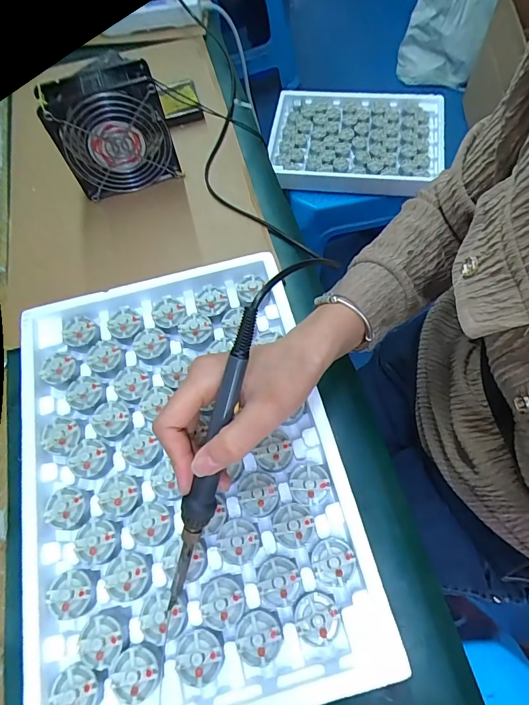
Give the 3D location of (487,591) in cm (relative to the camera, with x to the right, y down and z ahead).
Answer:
(24.8, 26.6, 44.3)

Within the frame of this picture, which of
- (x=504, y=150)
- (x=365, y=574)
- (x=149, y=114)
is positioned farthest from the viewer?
(x=149, y=114)

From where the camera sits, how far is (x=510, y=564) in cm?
40.9

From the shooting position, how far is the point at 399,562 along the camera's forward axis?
1.048 feet

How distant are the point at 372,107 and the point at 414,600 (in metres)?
0.91

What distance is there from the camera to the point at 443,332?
1.492 feet

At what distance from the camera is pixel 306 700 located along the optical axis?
0.816 feet

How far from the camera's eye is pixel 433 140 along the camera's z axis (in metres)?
0.81

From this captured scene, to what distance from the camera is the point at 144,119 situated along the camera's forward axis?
42.7 centimetres

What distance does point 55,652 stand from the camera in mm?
277

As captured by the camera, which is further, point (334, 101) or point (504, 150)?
point (334, 101)

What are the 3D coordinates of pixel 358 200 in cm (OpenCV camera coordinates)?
(19.2, -31.0, 81.6)

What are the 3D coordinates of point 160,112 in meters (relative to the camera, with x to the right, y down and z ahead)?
(-0.113, -0.261, 0.434)

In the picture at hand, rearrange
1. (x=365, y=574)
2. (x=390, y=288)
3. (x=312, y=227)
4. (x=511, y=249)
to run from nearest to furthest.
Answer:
(x=511, y=249)
(x=365, y=574)
(x=390, y=288)
(x=312, y=227)

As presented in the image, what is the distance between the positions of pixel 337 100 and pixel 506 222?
793mm

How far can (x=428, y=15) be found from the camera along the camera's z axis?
1.56m

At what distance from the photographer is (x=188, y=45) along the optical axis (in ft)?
1.96

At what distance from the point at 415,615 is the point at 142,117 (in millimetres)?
527

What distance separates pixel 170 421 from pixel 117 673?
0.18 metres

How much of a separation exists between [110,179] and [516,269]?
0.44 meters

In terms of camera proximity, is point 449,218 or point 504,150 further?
point 449,218

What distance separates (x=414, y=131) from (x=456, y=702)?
0.90 metres

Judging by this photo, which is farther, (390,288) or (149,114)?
(149,114)
